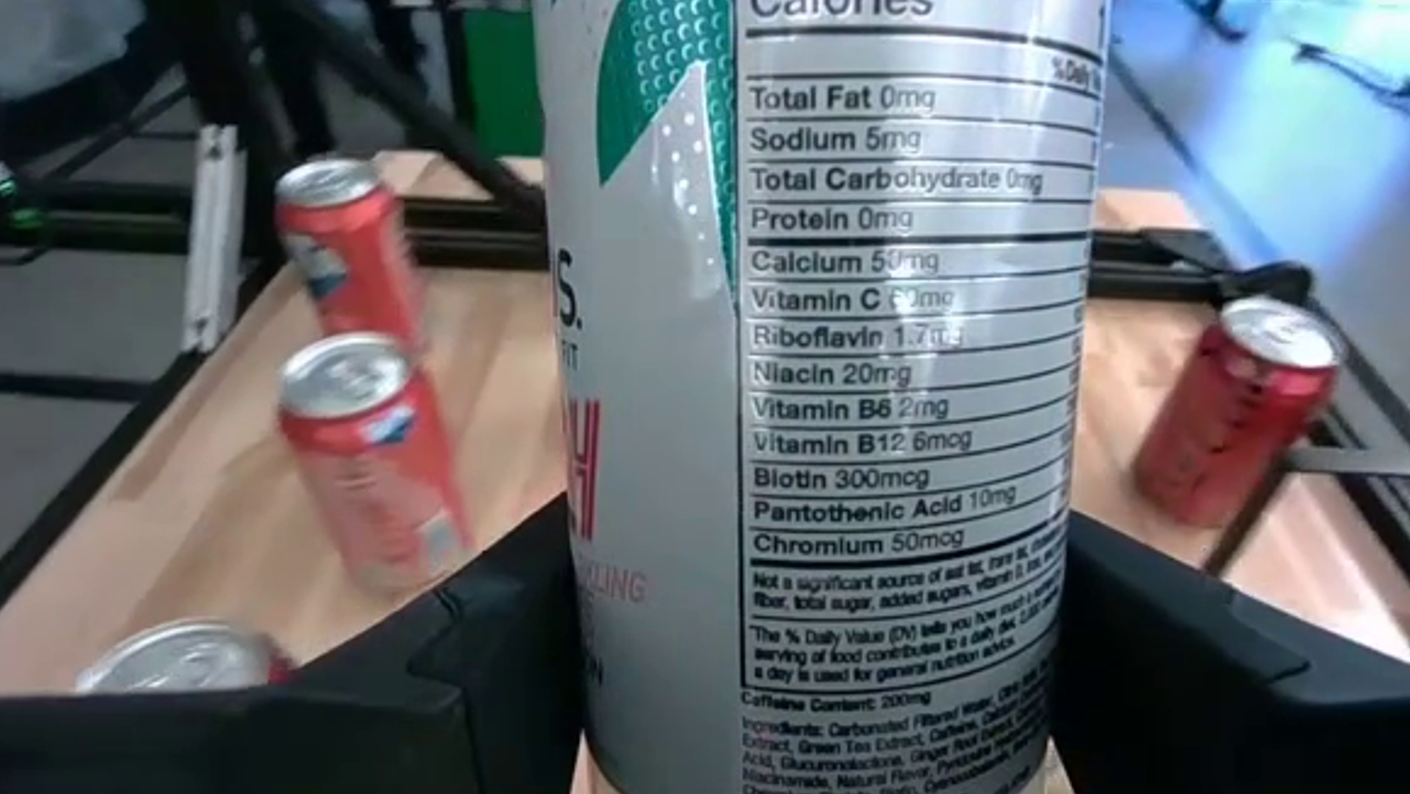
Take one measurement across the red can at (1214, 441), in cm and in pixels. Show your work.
Physical size ≈ 12.6 cm
Endpoints: (1167, 513), (1302, 310)
Size in the image = √((1302 − 1167)² + (513 − 310)²) = 244 px
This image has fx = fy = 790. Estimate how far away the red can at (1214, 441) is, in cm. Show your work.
Distance from the camera = focal length × physical size ÷ size in the image = 790 × 12.6 ÷ 244 = 40.8 cm
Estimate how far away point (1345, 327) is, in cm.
192.6
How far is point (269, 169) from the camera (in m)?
0.574
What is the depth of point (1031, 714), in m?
0.081
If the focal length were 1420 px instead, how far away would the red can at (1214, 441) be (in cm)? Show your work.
Distance from the camera = focal length × physical size ÷ size in the image = 1420 × 12.6 ÷ 244 = 73.3 cm
